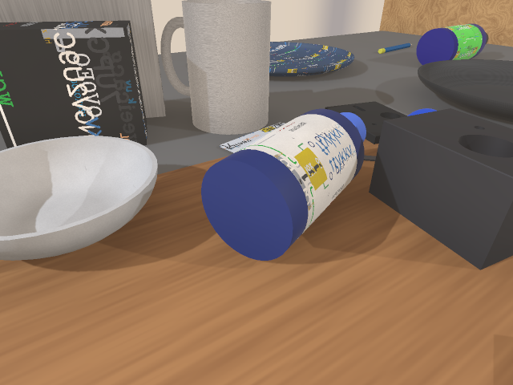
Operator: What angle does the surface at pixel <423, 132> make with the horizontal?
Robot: ~1°
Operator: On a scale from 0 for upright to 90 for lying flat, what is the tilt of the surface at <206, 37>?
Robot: ~0°
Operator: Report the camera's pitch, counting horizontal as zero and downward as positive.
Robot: ~31°
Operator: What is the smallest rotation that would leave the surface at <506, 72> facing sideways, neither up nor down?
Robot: ~57°
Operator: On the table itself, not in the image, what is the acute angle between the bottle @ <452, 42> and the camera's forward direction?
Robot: ~50°
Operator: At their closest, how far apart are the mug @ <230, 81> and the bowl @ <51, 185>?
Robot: ~10.8 cm
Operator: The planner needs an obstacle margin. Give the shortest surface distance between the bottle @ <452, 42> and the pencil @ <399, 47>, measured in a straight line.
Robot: ~10.1 cm
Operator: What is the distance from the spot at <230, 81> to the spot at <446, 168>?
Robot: ~19.9 cm
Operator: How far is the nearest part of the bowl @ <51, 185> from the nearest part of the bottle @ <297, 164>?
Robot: ~2.9 cm
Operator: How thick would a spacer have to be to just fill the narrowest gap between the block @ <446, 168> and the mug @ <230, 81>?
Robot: ~14.3 cm
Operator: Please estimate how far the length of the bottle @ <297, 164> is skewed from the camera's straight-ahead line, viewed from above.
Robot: ~34°
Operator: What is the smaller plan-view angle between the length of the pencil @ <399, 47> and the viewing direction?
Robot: ~47°
